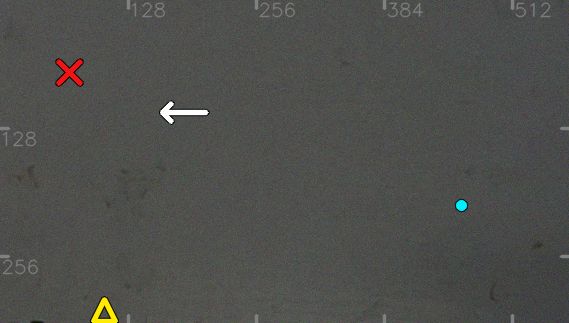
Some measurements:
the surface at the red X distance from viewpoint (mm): 422
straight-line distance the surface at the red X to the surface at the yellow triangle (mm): 145
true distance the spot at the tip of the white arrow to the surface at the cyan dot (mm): 166
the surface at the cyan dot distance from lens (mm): 336
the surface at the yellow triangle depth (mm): 361
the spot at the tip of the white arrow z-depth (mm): 396
